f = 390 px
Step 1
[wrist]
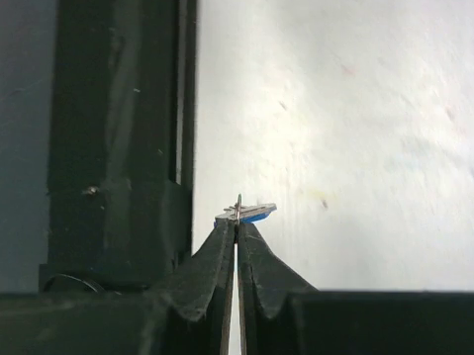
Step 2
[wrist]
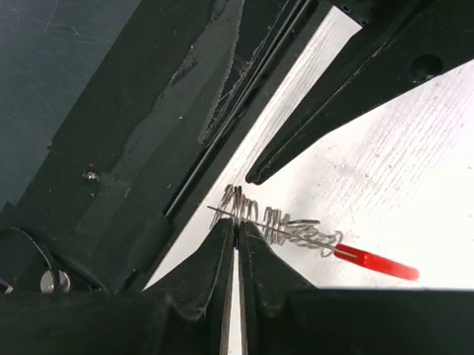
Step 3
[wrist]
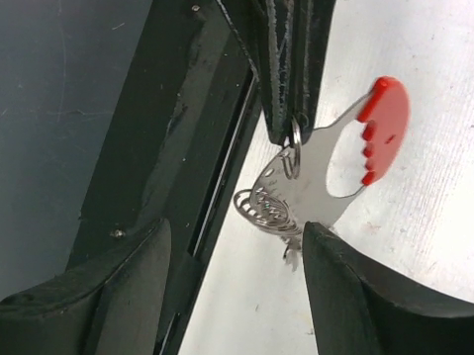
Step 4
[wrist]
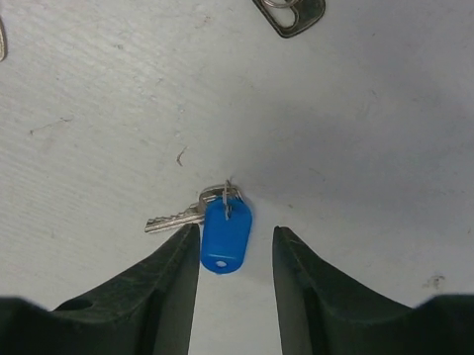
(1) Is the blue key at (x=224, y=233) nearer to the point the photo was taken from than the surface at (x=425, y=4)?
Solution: Nope
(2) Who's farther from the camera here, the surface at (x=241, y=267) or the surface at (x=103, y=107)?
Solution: The surface at (x=241, y=267)
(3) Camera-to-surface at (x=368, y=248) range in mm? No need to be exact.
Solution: 193 mm
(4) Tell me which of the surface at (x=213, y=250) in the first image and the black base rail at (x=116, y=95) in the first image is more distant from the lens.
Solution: The black base rail at (x=116, y=95) in the first image
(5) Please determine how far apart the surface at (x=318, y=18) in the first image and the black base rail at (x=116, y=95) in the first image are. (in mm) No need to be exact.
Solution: 189 mm
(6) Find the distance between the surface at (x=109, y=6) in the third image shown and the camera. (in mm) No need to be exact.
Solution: 443 mm
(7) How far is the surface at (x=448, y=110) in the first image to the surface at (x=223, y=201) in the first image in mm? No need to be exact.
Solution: 175 mm
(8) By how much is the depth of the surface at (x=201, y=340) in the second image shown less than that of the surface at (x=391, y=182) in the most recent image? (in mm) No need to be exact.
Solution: 120 mm
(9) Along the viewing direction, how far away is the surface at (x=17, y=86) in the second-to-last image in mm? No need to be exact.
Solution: 475 mm
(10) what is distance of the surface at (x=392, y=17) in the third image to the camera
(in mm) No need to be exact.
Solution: 336 mm
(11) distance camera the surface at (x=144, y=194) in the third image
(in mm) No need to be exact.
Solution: 395 mm
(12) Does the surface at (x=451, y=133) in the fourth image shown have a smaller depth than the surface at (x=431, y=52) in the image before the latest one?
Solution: Yep
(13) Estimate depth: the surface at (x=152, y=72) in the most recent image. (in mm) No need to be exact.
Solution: 154 mm
